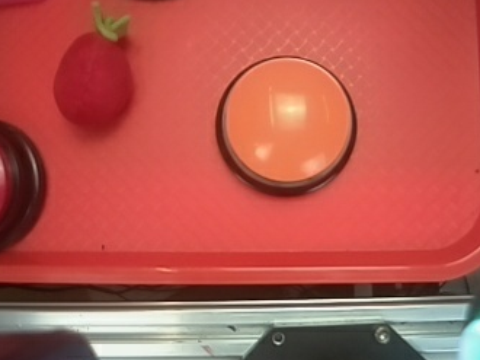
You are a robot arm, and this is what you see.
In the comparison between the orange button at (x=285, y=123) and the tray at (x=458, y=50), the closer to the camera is the orange button.
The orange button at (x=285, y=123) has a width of 7.9cm.
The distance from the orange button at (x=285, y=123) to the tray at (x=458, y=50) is 13.6cm.
